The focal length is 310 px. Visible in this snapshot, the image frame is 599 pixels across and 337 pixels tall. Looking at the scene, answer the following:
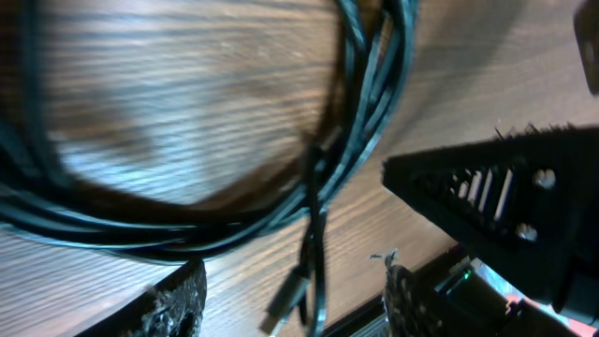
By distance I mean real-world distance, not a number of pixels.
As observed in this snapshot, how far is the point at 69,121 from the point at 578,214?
163 mm

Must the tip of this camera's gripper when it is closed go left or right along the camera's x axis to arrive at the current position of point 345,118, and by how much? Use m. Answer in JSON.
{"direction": "right", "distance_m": 0.022}

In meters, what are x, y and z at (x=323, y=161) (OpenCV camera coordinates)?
(0.011, -0.004, 0.145)

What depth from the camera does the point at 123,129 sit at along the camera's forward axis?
9.1 cm

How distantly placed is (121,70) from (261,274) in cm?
13.9

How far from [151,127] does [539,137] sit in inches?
5.39

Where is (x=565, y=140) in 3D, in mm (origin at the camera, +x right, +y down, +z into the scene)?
(94, -10, 106)

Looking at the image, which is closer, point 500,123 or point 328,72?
point 328,72

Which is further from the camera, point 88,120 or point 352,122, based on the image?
point 352,122

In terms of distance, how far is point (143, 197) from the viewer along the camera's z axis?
0.108 m

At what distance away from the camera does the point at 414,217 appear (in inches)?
10.53

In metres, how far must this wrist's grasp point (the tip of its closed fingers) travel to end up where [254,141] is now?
0.054

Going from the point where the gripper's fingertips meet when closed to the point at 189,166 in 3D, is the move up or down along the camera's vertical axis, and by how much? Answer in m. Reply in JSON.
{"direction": "up", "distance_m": 0.035}

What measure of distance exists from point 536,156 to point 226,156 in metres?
0.117

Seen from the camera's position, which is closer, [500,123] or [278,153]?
[278,153]

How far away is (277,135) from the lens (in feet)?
0.412

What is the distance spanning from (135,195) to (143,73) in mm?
44

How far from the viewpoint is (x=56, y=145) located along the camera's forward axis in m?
0.083

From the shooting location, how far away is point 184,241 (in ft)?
0.423

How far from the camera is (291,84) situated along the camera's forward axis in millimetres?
115

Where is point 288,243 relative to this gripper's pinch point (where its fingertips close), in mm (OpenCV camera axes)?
(-6, 10, 85)

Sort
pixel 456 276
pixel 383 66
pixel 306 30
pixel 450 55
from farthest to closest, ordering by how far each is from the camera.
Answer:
pixel 456 276
pixel 450 55
pixel 383 66
pixel 306 30

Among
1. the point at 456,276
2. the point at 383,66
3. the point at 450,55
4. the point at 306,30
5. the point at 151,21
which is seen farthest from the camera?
the point at 456,276

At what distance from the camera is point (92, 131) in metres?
0.086

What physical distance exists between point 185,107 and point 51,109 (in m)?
0.034

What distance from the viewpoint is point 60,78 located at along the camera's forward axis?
0.246ft

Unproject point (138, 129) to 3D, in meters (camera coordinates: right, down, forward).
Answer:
(-0.050, -0.012, 0.093)
